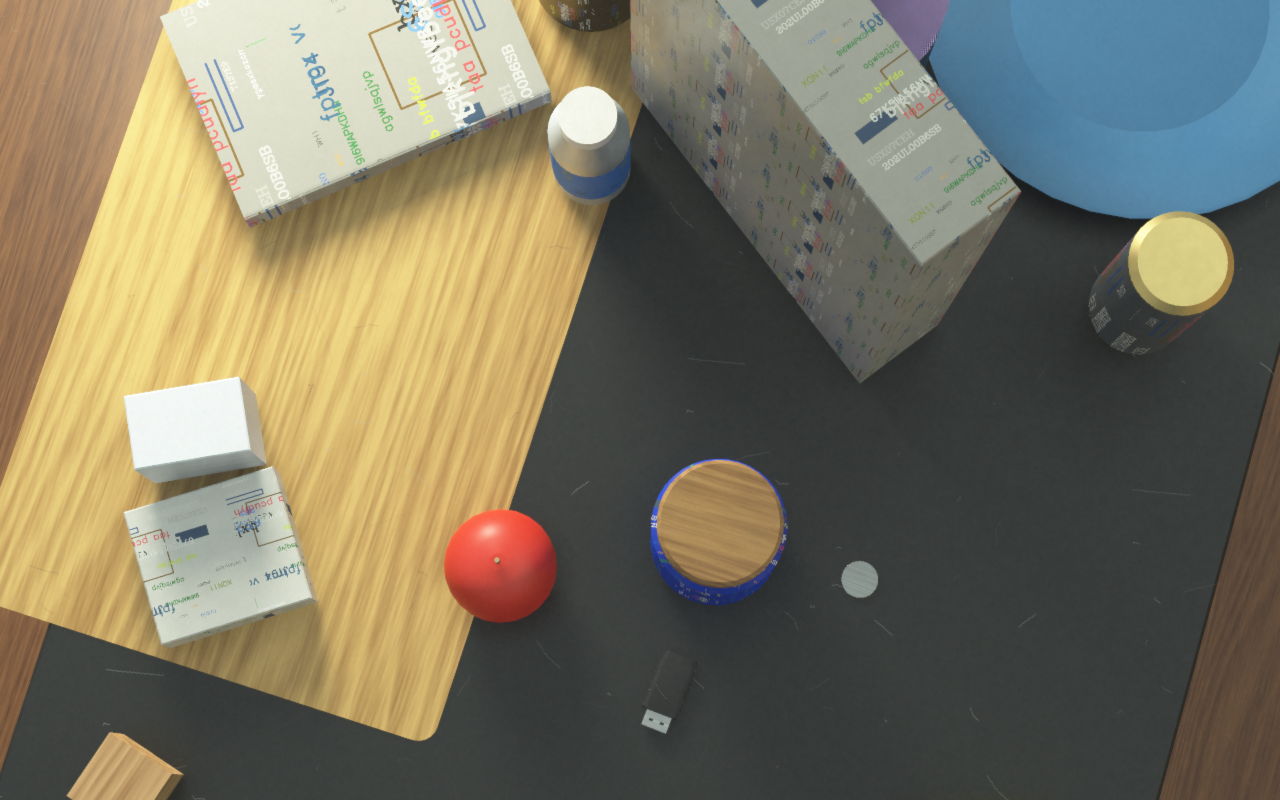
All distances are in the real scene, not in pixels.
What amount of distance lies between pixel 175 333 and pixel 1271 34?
62.4cm

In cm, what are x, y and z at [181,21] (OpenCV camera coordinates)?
(-25.0, -20.7, 153.5)

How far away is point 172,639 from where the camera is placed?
1.480 m

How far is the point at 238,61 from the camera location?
1532mm

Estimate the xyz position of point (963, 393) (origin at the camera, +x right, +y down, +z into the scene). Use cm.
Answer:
(17.6, -0.4, 152.8)

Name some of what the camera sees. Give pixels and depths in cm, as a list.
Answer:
- book (346, 86): 153.0 cm
- bottle (589, 146): 143.2 cm

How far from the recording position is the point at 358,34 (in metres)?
1.534

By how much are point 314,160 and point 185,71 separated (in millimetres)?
87

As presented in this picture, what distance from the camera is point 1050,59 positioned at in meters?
1.550

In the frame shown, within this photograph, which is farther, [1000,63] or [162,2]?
[162,2]

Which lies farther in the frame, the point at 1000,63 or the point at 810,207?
the point at 1000,63

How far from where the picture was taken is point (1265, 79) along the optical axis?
5.071 feet

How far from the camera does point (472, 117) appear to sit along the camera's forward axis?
152.8cm

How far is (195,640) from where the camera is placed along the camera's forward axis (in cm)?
150.9

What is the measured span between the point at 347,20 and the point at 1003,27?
36.1 centimetres

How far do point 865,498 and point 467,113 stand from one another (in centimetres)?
30.0

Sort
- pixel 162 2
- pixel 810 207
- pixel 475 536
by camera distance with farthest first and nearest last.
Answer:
pixel 162 2
pixel 475 536
pixel 810 207

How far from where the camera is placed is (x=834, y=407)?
1.527m
